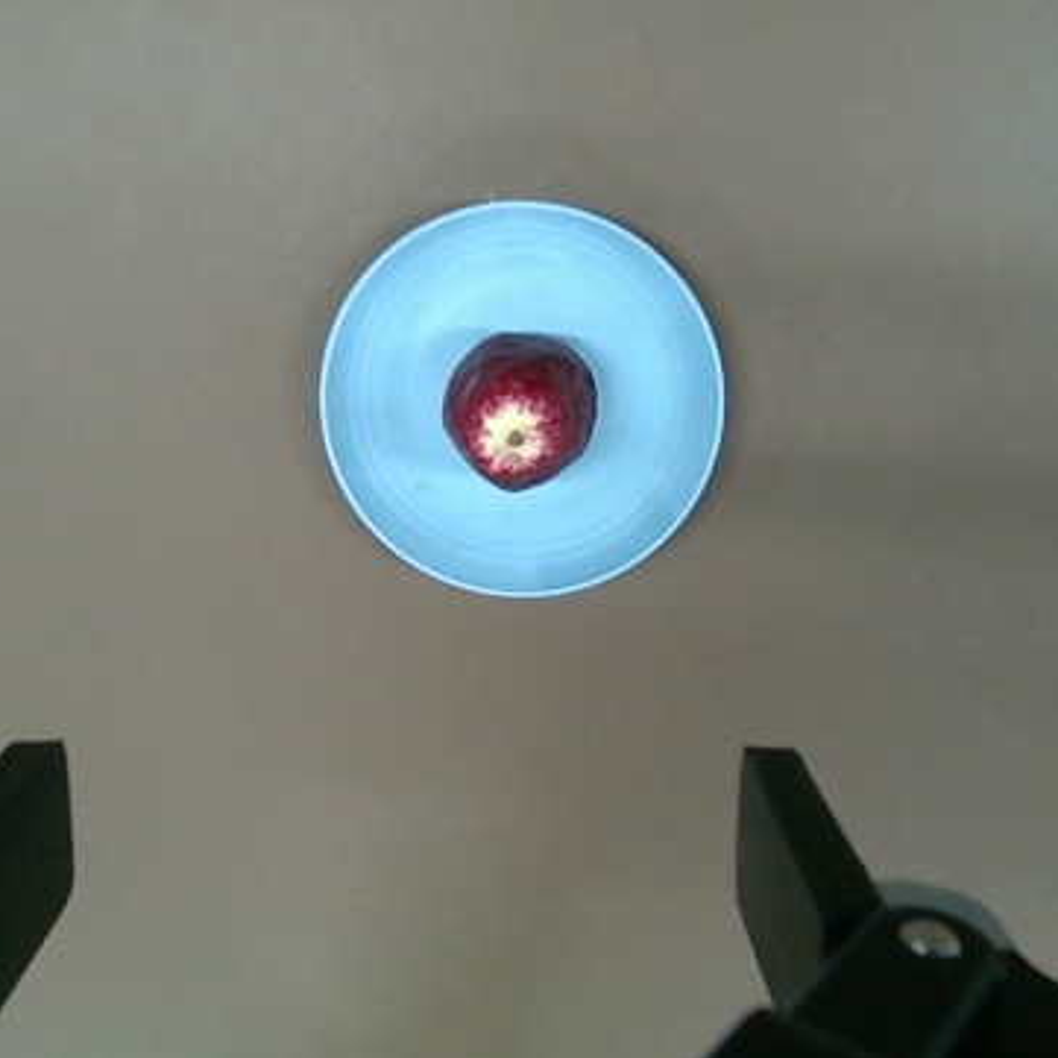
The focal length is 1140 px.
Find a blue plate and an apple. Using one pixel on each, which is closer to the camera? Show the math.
Blue plate: at (502, 268), depth ~ 56.7 cm
Apple: at (520, 394), depth ~ 50.2 cm
Depths: 50.2 < 56.7
Answer: apple
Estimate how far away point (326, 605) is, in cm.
61.5
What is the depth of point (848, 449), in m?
0.581
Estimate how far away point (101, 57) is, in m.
0.568
